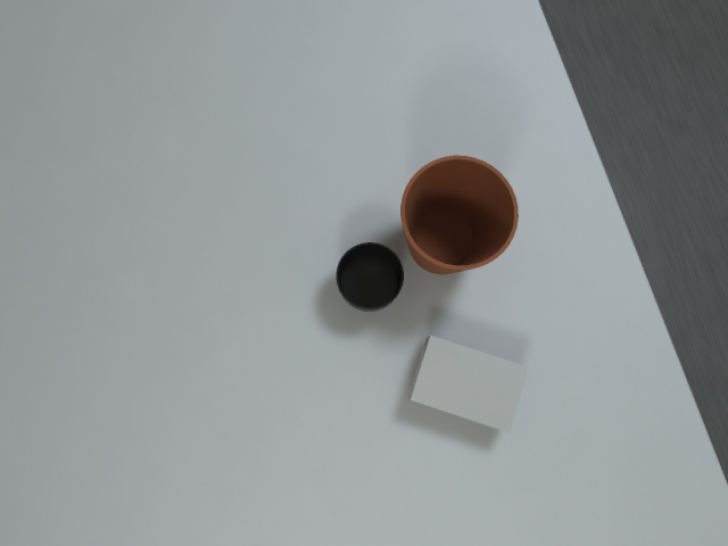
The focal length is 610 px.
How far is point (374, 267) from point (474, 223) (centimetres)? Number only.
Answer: 9.1
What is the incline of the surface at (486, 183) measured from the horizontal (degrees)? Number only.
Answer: 82
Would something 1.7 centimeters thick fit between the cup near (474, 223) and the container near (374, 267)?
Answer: no
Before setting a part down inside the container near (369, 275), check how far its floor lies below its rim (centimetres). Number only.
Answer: 3.5
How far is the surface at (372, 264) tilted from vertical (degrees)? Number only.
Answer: 90
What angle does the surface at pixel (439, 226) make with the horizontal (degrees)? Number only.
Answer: 0
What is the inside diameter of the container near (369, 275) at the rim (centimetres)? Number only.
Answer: 5.0
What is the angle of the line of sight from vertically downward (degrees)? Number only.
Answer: 10
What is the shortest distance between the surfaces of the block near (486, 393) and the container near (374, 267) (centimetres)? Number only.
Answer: 4.0
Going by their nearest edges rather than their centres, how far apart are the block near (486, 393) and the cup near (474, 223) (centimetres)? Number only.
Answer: 5.0
